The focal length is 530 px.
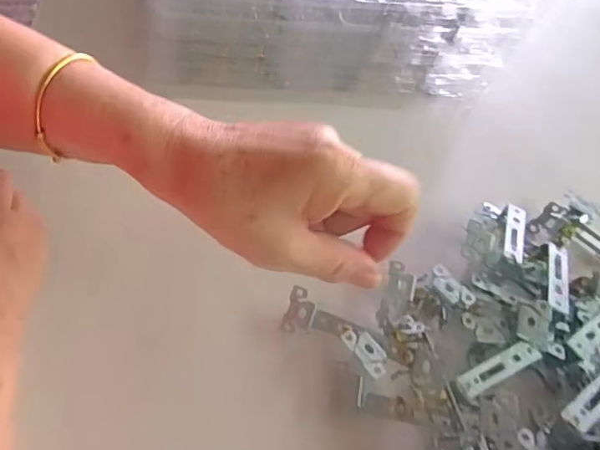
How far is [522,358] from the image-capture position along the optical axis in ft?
1.38

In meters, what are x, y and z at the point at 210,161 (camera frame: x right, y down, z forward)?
(-0.045, -0.032, 0.262)

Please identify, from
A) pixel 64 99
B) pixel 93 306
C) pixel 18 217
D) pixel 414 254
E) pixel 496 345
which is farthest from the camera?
pixel 414 254

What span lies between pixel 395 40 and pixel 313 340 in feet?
0.94

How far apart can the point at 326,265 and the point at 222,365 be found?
0.451 feet

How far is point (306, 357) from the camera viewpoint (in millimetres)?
391

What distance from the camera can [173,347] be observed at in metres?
0.38

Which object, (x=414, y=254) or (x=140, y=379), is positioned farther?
(x=414, y=254)

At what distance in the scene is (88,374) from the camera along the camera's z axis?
0.36 meters

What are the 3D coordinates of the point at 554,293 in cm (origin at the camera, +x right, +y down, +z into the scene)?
(17.3, 4.3, 43.2)

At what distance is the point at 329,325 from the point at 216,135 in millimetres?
192

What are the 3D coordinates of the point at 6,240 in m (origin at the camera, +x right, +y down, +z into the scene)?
(-0.186, 0.011, 0.316)

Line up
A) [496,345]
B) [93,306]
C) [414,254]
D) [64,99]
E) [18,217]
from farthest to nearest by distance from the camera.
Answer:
[414,254] → [496,345] → [93,306] → [18,217] → [64,99]

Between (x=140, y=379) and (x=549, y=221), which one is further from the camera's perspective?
(x=549, y=221)

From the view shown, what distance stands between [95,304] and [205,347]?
0.08 metres

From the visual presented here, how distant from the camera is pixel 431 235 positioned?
19.38 inches

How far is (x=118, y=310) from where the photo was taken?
377mm

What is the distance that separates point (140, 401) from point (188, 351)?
4.4 centimetres

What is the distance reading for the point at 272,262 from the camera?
282 millimetres

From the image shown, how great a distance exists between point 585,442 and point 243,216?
24.5 centimetres

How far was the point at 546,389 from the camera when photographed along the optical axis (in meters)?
0.44

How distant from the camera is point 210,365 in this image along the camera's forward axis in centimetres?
38.0
